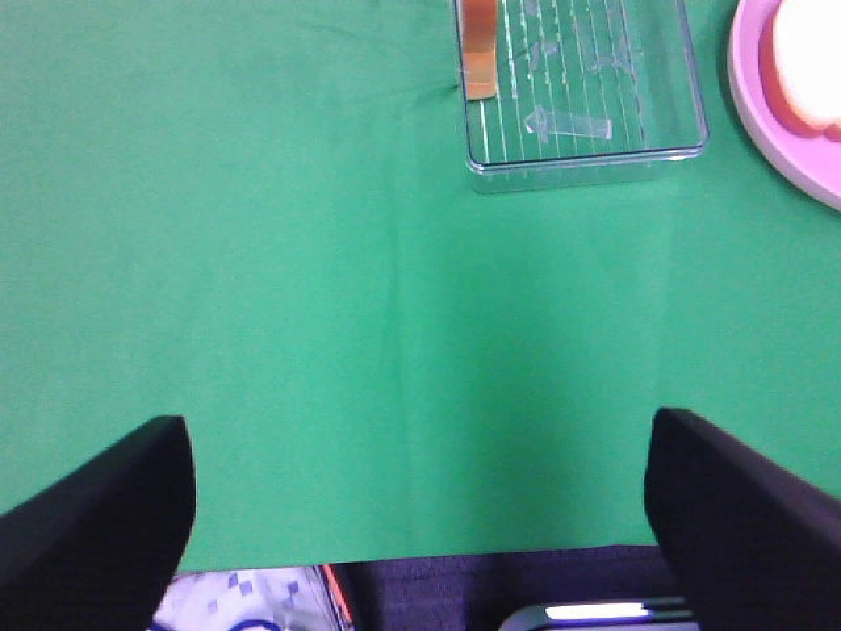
Q1. With respect to the gripper, is the plate at column 807, row 161 located on the left or on the right?
A1. right

Q2. How far is the plate at column 807, row 161 from me, looking through this camera (meters)? Round it. Number only.
A2. 0.39

